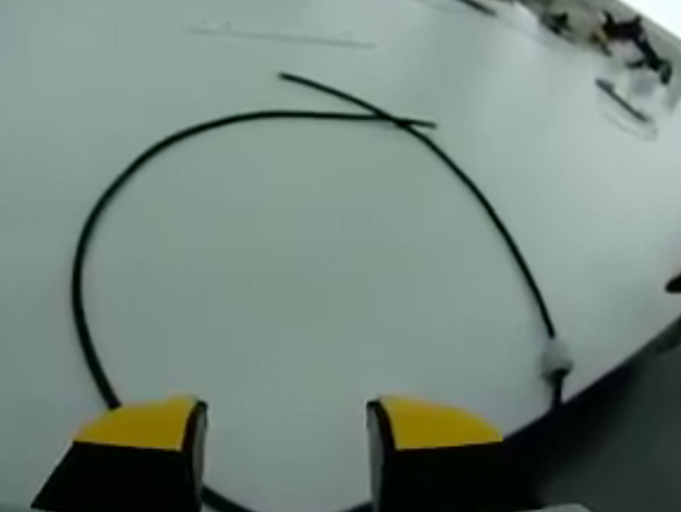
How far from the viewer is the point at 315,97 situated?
0.53 metres

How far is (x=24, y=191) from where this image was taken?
30.2 centimetres

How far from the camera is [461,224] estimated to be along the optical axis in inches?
17.43

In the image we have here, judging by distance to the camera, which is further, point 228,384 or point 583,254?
point 583,254

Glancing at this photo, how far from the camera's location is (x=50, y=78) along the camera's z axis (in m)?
0.41

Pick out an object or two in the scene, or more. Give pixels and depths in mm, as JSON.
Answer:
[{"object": "gland", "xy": [555, 367], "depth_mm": 335}]

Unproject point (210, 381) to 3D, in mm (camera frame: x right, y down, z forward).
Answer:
(-70, 71, 262)

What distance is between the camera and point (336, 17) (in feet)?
2.53

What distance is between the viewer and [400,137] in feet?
1.72

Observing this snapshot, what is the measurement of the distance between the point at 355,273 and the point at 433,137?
259mm

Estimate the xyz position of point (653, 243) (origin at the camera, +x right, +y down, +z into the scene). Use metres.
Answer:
(0.406, 0.000, 0.551)

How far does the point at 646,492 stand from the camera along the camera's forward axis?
0.28 m

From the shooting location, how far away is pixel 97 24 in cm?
51.4

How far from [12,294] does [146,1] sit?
21.25 inches

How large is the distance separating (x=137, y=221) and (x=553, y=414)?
0.32m

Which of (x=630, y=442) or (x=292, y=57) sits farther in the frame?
(x=292, y=57)

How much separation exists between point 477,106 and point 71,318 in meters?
0.59

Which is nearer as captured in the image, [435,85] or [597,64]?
[435,85]
